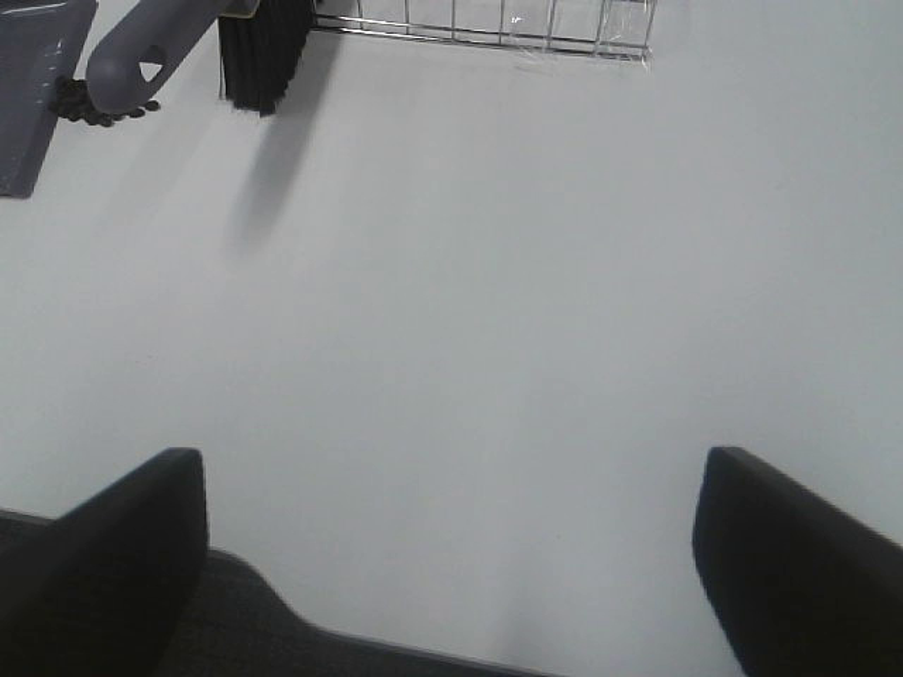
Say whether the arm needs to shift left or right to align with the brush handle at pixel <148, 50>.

Left

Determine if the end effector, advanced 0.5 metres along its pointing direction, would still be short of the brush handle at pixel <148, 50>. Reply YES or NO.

NO

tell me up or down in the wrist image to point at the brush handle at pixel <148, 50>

Up

